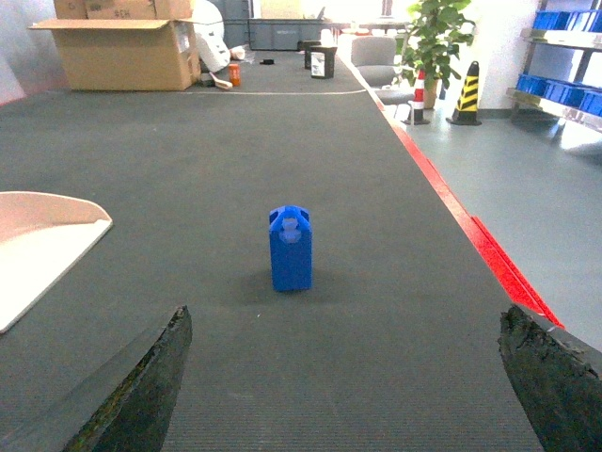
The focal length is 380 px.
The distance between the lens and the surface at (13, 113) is 1193 mm.
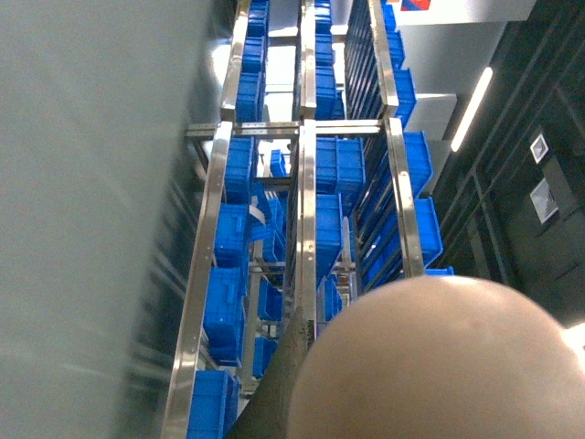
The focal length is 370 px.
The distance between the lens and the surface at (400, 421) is 64 mm.
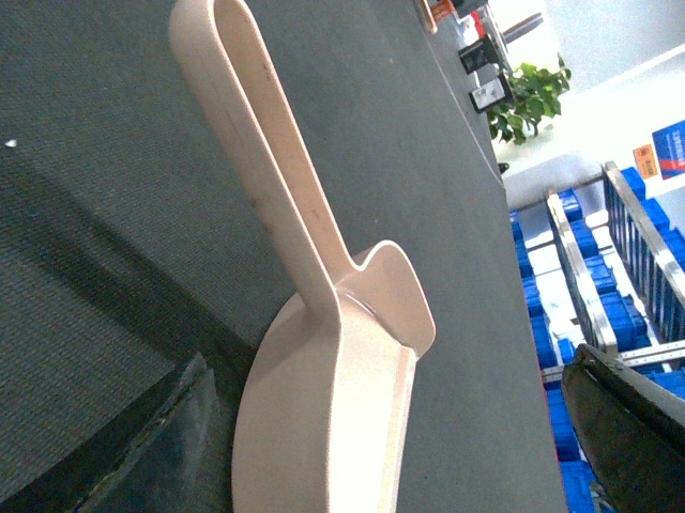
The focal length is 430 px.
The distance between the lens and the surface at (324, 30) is 500 mm.
